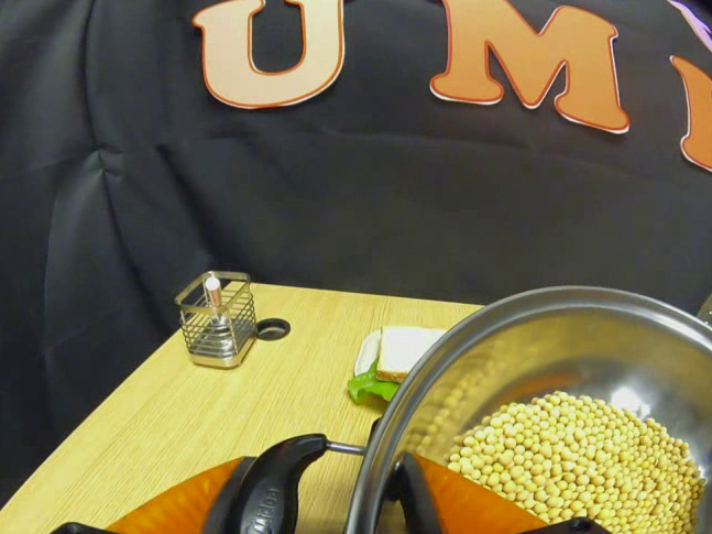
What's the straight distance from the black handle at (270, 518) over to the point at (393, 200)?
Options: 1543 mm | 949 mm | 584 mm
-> 584 mm
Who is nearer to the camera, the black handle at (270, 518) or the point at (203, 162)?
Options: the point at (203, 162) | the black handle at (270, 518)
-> the black handle at (270, 518)
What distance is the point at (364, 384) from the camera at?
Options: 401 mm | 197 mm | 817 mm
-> 401 mm
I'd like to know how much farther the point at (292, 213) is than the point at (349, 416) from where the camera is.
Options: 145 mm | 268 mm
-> 268 mm
